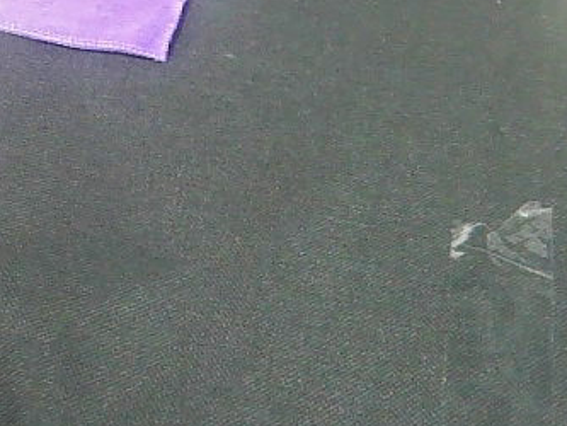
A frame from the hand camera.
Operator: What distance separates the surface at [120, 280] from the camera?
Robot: I'd estimate 358mm.
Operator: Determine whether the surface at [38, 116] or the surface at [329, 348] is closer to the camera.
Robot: The surface at [329, 348] is the nearer one.
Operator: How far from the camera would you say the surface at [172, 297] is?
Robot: I'd say 354mm.
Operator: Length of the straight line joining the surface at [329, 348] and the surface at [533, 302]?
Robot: Straight line: 88mm.
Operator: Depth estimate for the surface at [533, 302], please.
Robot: About 357mm.
